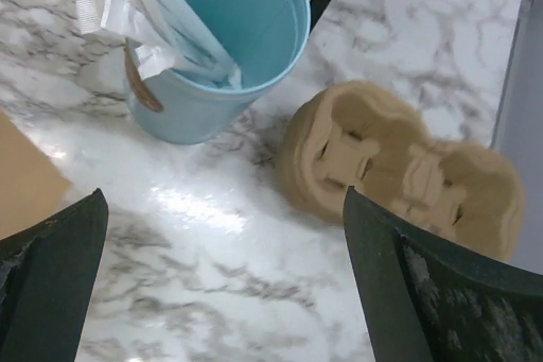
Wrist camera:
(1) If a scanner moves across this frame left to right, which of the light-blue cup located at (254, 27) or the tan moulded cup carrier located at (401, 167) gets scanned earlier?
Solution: the light-blue cup
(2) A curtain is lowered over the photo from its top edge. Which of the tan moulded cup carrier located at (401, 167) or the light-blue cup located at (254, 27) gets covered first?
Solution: the light-blue cup
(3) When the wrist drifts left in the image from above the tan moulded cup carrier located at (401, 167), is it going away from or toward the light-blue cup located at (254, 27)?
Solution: toward
